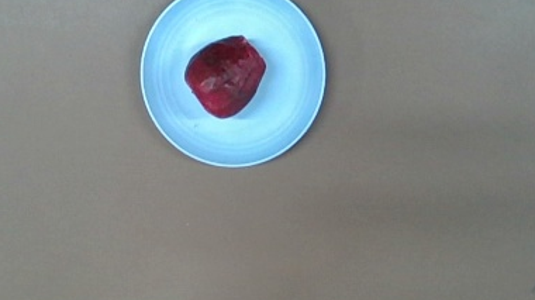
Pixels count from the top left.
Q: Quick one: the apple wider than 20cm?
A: no
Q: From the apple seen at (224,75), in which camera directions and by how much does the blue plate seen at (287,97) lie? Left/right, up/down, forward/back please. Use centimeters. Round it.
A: right 7cm, down 2cm, forward 6cm
